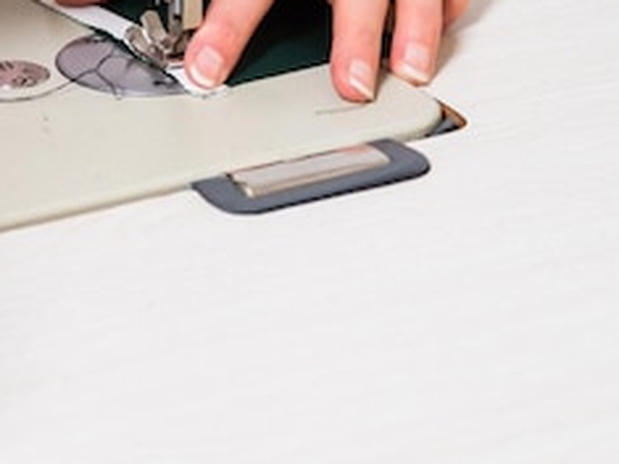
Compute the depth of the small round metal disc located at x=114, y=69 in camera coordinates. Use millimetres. around 1267 millimetres
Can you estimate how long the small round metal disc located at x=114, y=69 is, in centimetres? around 4.3 centimetres
